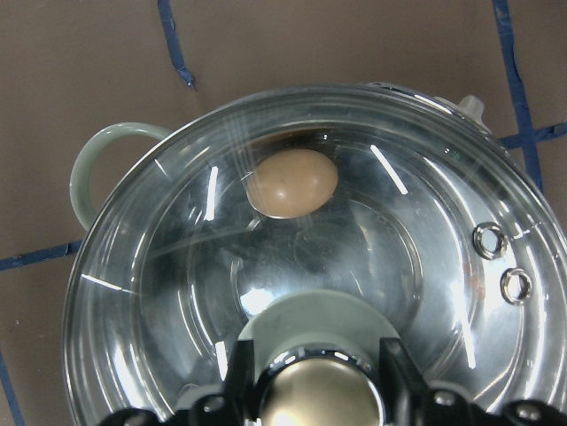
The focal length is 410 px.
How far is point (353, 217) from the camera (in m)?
0.279
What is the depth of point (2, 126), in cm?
34.6
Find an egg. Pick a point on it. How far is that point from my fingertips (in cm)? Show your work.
Where the fingertips would meet: at (316, 364), depth ≈ 16.0 cm
Egg: at (294, 181), depth ≈ 24.9 cm
Forward = object depth − fingertip depth = 24.9 − 16.0 = 8.9 cm
Right of the fingertips ≈ -0.7 cm
Down from the fingertips ≈ -7.7 cm
Total distance = √(forward² + right² + down²) = √(8.9² + (-0.7)² + (-7.7)²) = 11.8 cm
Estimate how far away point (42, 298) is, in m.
0.362
